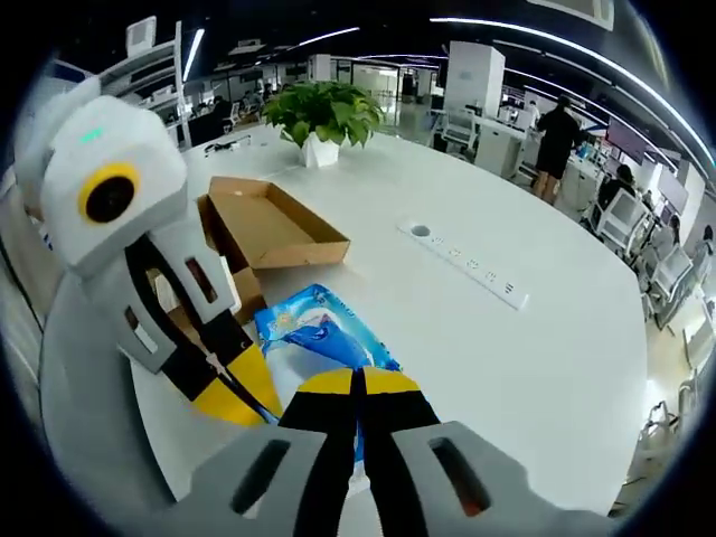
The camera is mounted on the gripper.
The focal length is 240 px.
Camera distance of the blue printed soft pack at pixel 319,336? about 5.8 inches
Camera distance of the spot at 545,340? about 10.9 inches
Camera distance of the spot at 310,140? about 25.2 inches
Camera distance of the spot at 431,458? about 1.7 inches
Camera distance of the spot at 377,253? about 16.5 inches
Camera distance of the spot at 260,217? about 16.2 inches
